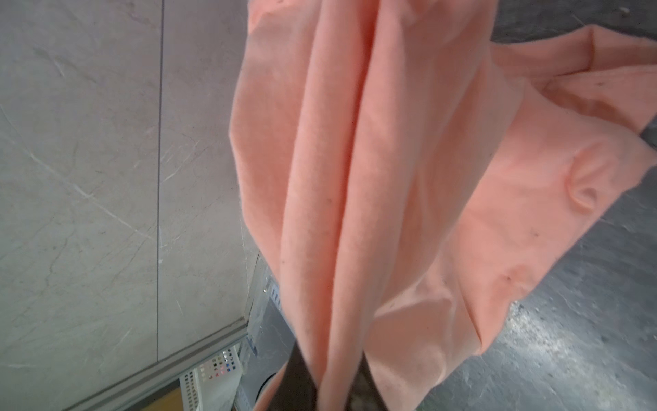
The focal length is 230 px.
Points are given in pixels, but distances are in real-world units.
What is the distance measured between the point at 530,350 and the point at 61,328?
1.704 ft

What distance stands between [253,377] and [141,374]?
0.775 feet

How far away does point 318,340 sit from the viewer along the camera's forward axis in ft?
0.209

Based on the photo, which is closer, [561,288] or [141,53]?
[561,288]

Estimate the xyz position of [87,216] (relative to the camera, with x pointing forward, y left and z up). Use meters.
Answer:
(0.251, 0.264, -0.022)

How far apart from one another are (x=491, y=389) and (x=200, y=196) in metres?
0.389

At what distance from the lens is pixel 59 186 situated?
222 millimetres

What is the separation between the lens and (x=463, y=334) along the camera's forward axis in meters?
0.195

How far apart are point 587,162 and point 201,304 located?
55.8 cm

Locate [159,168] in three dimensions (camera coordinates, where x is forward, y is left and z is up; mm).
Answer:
(274, 201, 30)

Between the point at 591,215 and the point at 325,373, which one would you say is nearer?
the point at 325,373

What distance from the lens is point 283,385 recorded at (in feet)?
0.196

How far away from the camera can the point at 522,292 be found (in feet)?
0.595

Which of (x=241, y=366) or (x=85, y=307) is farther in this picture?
(x=241, y=366)

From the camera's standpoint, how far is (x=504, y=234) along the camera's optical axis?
6.86 inches

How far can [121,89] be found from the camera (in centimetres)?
21.3

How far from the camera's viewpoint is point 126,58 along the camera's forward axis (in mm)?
203

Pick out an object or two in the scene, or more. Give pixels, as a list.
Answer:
- peach-orange t-shirt (355, 178)
